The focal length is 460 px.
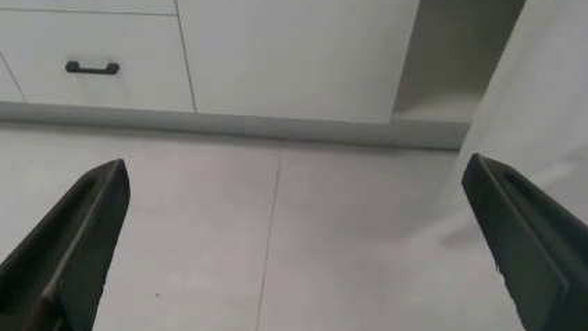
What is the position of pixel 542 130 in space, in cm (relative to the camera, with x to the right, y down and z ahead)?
(49.0, -6.8, 95.0)

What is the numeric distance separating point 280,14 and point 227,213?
1.280 feet

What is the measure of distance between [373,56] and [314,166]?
0.916 feet

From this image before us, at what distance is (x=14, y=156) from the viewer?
39.86 inches

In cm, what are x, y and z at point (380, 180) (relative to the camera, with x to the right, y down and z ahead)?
(18.0, 3.4, 99.6)

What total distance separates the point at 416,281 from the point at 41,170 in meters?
0.817

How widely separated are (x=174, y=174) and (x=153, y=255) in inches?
7.96

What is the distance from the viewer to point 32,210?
91.4 centimetres

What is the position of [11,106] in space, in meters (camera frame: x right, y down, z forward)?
(-0.656, -0.137, 1.040)

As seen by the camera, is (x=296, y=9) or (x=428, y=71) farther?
(x=428, y=71)

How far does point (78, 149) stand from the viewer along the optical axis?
3.383 ft

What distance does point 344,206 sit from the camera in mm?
946

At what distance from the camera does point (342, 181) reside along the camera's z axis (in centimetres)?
99.0

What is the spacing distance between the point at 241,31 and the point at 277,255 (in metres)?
0.409

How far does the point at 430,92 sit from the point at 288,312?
0.539 metres

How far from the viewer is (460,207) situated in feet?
3.105

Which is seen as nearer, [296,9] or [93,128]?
[296,9]

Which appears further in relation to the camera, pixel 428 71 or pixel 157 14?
pixel 428 71

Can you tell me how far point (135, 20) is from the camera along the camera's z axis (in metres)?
0.817

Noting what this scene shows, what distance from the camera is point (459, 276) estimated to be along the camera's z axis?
846 millimetres

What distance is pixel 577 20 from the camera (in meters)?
0.770
